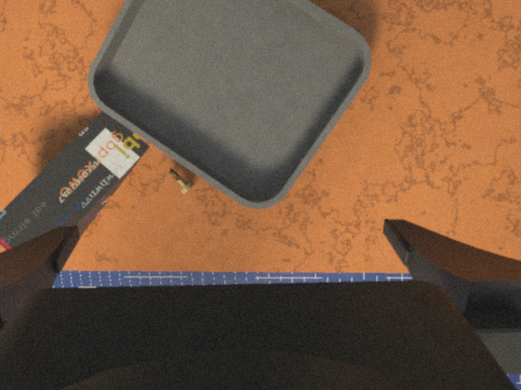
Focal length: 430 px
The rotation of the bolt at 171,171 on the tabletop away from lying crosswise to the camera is 44°.
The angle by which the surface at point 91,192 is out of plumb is 62°.
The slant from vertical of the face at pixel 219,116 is 90°.
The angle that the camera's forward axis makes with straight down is 14°.
